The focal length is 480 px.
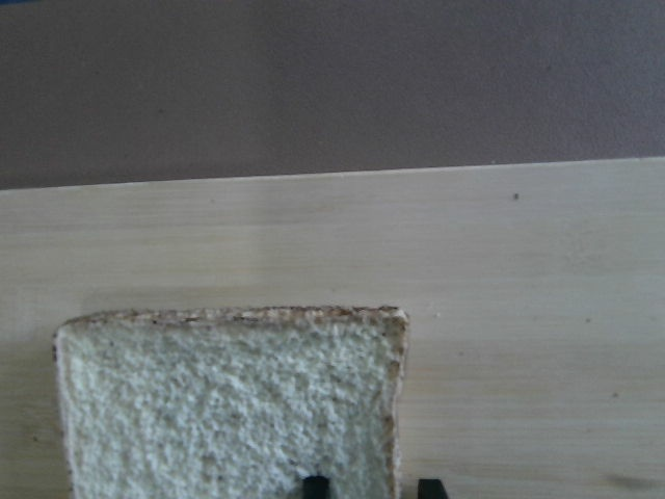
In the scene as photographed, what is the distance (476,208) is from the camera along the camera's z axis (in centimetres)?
15.3

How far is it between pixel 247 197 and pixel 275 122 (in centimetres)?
3.1

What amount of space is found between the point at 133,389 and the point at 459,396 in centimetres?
10.3

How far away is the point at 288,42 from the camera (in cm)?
17.2

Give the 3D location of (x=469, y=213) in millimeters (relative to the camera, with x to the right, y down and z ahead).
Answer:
(43, -11, 153)

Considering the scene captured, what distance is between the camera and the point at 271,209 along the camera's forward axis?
0.161m

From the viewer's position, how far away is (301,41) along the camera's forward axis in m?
0.171

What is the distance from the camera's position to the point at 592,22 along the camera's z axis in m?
0.160

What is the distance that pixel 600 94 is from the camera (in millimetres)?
160

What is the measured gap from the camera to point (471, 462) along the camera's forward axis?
15.3cm

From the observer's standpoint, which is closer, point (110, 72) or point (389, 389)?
point (389, 389)

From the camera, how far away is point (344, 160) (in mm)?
170

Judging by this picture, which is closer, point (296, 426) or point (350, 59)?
point (296, 426)

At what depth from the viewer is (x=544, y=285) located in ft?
0.491

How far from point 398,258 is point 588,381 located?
69 millimetres

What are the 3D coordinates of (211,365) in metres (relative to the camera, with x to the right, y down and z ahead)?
(-0.038, 0.037, 0.150)

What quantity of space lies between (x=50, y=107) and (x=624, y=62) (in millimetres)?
206

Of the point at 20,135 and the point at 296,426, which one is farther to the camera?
the point at 20,135

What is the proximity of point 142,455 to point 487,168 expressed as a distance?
0.467 ft

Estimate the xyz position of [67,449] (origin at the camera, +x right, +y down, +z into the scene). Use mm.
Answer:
(-85, 65, 153)
